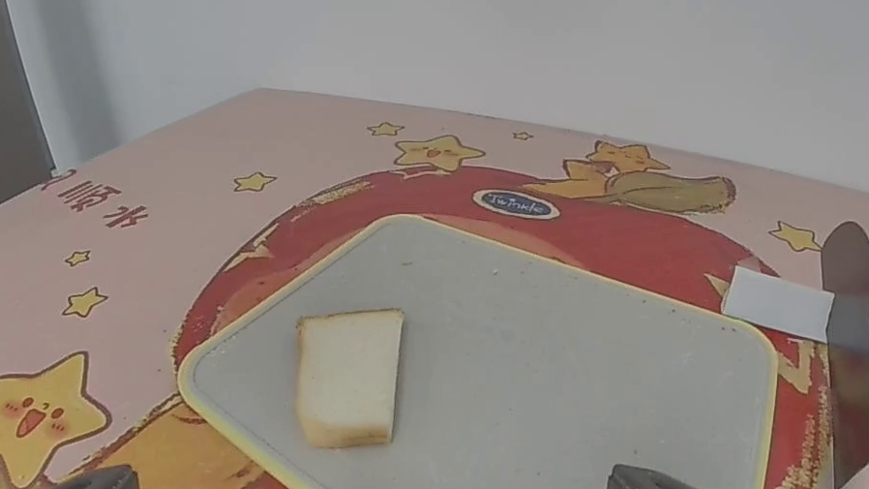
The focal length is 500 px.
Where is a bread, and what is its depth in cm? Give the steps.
Pixel: (351, 375)
Edges: (297, 377), (397, 380)
Size in pixels = sqrt((397 - 297)^2 + (380 - 377)^2) = 100 px
Real size ≈ 4.5 cm
Depth = focal length * real size / size in pixels = 500 * 4.5 / 100 = 22.5 cm
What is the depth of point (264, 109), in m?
0.614
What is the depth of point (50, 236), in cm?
38.0
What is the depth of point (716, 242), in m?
0.309
